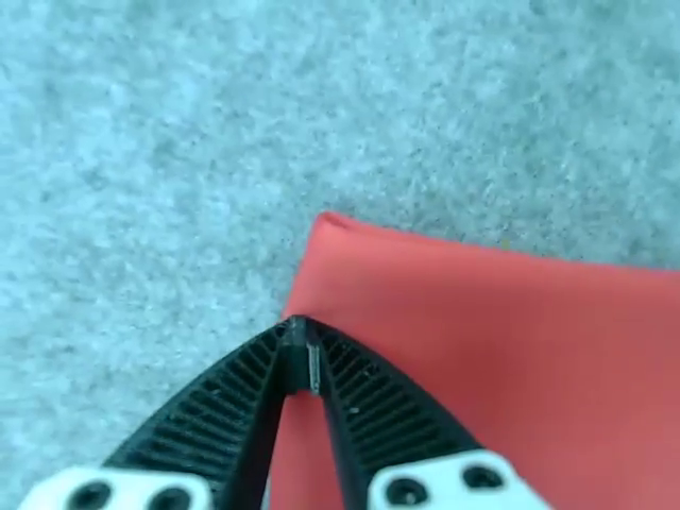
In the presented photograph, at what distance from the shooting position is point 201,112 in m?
0.109

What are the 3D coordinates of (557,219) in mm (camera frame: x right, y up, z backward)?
(57, 8, -121)

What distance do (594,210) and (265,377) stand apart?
0.090 metres

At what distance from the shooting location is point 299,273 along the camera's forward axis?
119 mm

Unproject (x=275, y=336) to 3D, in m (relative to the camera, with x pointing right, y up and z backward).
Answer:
(-0.012, -0.020, -0.115)

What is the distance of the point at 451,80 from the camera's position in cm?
11.1

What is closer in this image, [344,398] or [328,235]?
[344,398]

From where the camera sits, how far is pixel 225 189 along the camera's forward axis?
0.113 metres

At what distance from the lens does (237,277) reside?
0.389 feet

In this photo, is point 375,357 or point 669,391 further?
point 669,391

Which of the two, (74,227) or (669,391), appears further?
(669,391)

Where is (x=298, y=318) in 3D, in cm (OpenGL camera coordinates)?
(-0.7, -1.7, -12.0)

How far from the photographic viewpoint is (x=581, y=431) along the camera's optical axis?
13.4 centimetres

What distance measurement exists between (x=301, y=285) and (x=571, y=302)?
7.0 centimetres

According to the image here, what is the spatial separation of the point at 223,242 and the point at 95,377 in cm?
4.8

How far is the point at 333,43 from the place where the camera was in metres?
0.108

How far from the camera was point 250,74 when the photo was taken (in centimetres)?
10.8

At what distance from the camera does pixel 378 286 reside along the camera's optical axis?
0.120 m

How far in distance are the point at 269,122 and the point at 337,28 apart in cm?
2.5

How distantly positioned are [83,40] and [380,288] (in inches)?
3.40

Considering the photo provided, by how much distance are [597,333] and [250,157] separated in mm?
100
